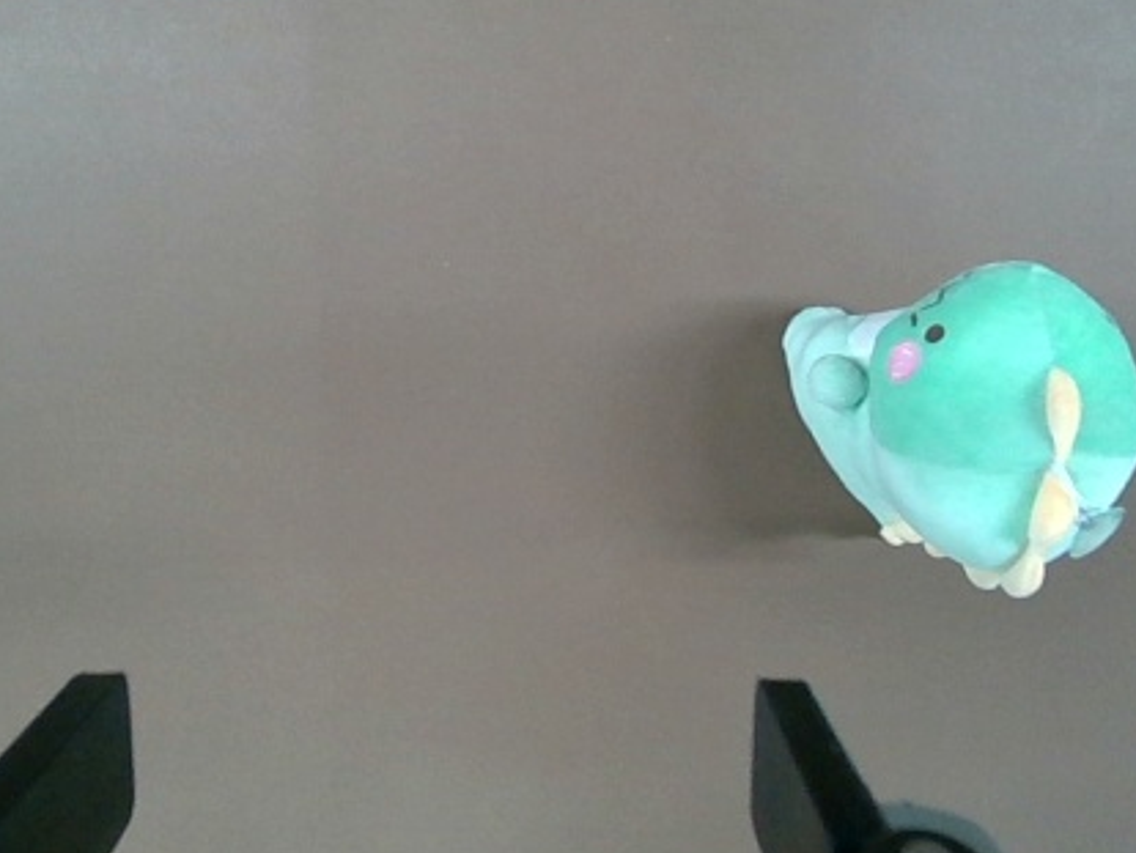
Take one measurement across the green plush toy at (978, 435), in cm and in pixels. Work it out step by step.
Actual size: about 12.8 cm
Opposite edges: (942, 285), (1017, 597)
Size in pixels = sqrt((1017 - 942)^2 + (597 - 285)^2) = 321 px
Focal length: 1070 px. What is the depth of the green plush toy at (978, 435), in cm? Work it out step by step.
Distance from the camera = focal length * actual size / size in pixels = 1070 * 12.8 / 321 = 42.7 cm
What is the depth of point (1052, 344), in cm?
40.2
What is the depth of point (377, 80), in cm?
56.0
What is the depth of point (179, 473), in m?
0.589
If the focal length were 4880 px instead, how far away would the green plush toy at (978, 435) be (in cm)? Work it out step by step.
Distance from the camera = focal length * actual size / size in pixels = 4880 * 12.8 / 321 = 194.6 cm
